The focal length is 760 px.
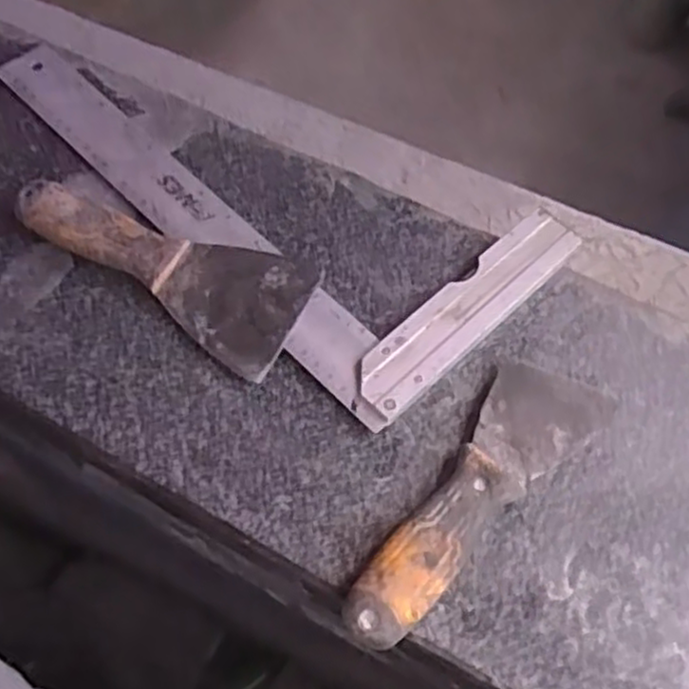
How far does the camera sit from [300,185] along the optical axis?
46.1cm

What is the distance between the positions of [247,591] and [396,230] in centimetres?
108.7

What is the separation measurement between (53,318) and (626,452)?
313 mm

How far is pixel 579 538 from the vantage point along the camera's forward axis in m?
0.360

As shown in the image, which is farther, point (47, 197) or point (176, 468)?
point (47, 197)

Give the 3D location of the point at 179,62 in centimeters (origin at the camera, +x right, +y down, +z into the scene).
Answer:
(-23.8, -40.9, 110.4)

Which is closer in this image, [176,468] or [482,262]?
[176,468]

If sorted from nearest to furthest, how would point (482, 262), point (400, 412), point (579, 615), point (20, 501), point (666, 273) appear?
1. point (579, 615)
2. point (400, 412)
3. point (482, 262)
4. point (666, 273)
5. point (20, 501)

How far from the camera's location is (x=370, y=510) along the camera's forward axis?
36.7cm

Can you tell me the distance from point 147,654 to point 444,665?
120.1cm

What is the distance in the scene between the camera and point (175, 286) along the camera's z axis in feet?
1.372

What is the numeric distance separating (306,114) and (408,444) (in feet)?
2.599

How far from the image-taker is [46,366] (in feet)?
1.329

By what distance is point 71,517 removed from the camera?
4.190ft

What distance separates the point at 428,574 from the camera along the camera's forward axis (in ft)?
1.093

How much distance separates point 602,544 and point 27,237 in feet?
1.165

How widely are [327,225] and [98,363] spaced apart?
0.153 metres

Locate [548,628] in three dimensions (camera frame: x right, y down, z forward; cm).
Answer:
(9.2, 12.8, 34.1)

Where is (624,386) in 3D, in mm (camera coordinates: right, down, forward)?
(148, 22, 399)

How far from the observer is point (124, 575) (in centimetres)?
137.7

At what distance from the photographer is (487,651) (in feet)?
1.102

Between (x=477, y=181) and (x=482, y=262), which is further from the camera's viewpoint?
(x=477, y=181)

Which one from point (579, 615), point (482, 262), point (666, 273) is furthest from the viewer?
point (666, 273)
